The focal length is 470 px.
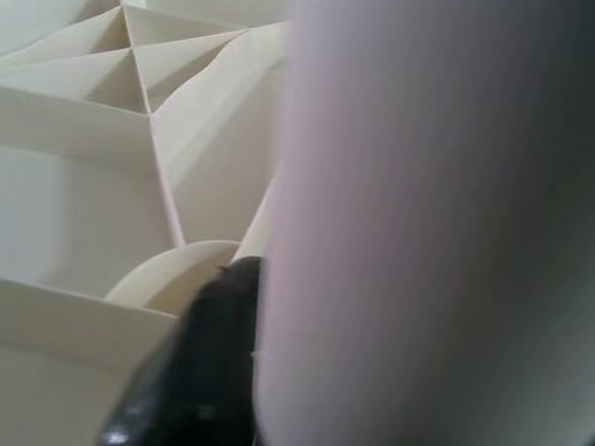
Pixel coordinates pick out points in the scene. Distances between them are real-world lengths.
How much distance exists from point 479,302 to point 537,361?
0.041 ft

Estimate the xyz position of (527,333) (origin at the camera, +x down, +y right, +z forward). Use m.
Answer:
(0.013, 0.028, 0.055)

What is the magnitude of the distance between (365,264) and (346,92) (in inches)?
0.85

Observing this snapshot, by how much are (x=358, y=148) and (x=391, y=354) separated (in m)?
0.027

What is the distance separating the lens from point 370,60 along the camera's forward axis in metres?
0.050

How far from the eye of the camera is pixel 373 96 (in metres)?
0.052

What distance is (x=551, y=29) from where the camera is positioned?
42mm

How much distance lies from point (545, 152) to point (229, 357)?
45 millimetres

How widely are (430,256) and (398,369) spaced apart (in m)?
0.016

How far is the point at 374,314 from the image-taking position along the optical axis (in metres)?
0.059

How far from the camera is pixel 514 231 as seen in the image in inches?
1.95

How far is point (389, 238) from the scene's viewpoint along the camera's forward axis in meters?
0.057

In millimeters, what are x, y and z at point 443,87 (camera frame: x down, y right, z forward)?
(-14, 15, 49)

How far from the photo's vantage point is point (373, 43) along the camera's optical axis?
4.9 cm

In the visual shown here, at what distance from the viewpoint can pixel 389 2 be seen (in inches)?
1.91

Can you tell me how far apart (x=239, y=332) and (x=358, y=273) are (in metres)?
0.019

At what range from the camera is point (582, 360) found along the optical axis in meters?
0.058

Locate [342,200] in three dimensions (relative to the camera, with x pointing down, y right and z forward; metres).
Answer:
(-0.003, 0.006, 0.059)
